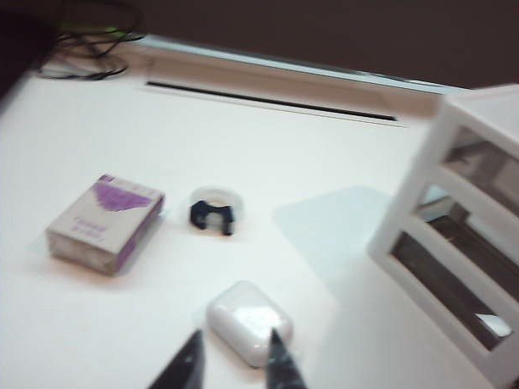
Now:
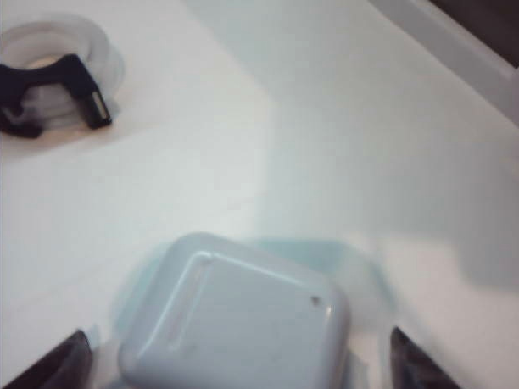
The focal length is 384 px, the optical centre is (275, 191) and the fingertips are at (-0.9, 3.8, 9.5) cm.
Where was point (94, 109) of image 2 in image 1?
[228, 228]
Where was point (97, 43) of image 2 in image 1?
[238, 204]
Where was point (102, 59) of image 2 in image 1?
[238, 210]
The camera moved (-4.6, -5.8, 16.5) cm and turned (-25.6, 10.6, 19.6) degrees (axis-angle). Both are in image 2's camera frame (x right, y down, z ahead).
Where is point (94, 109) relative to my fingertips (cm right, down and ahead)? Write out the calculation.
Match in image 1: (228, 228)
Lens distortion: small
Without the rotation = (228, 228) rotated by (25.6, -10.6, -19.6) degrees = (135, 80)
Shift in x = 135 − 94 = 41 px
Pixels from centre = 135 − 275 = -140 px
Depth = (focal length × move right − pixels from centre × move ahead) ÷ shift = (384 × (-4.6) − (-140) × 16.5) ÷ 41 = (-1766.4 − (-2310)) ÷ 41 = 543.6 ÷ 41 = 13.3 cm
Right of the camera = (x − centre x) × depth ÷ focal length = (94 − 275) × 13.3 ÷ 384 = -6.3 cm
Down from the camera = (y − centre y) × depth ÷ focal length = (109 − 191) × 13.3 ÷ 384 = -2.8 cm
Offset = (right, down, depth) − fingertips = (-6.3, -2.8, 13.3) − (-0.9, 3.8, 9.5) = (-5.4, -6.6, 3.8) cm
Is that point where the fingertips would close? no
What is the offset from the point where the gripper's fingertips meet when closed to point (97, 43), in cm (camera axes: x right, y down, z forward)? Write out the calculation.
Match in image 1: (238, 204)
Lens distortion: small
Without the rotation = (238, 204) rotated by (25.6, -10.6, -19.6) degrees = (134, 50)
Shift in x = 134 − 97 = 37 px
Pixels from centre = 134 − 275 = -141 px
Depth = (focal length × move right − pixels from centre × move ahead) ÷ shift = (384 × (-4.6) − (-141) × 16.5) ÷ 37 = (-1766.4 − (-2326.5)) ÷ 37 = 560.1 ÷ 37 = 15.1 cm
Right of the camera = (x − centre x) × depth ÷ focal length = (97 − 275) × 15.1 ÷ 384 = -7.0 cm
Down from the camera = (y − centre y) × depth ÷ focal length = (43 − 191) × 15.1 ÷ 384 = -5.8 cm
Offset = (right, down, depth) − fingertips = (-7.0, -5.8, 15.1) − (-0.9, 3.8, 9.5) = (-6.1, -9.6, 5.6) cm
Is that point where the fingertips would close? no
